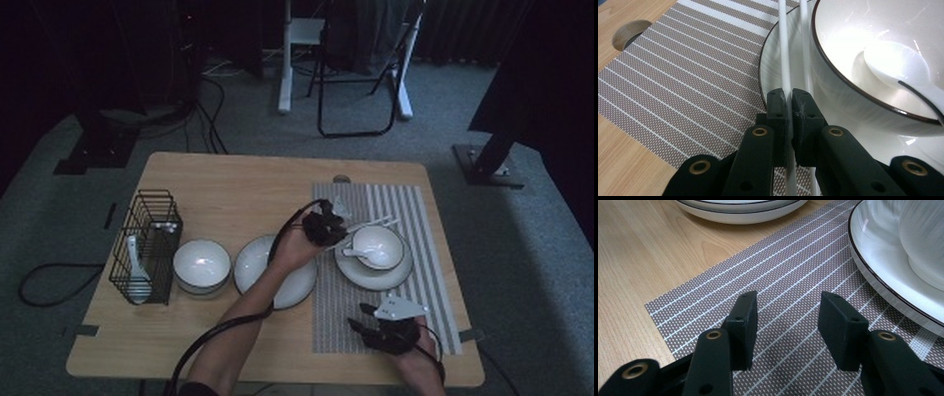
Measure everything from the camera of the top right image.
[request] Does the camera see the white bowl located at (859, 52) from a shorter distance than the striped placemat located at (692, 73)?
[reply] yes
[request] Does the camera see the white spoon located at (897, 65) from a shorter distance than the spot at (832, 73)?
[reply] no
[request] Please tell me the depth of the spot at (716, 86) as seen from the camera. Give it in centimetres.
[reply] It's 17.1 centimetres away.
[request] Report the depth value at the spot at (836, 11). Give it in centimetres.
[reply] Close to 11.8 centimetres.
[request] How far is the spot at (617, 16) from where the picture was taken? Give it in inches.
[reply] Estimated at 8.8 inches.
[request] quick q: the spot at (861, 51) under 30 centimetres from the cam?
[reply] yes
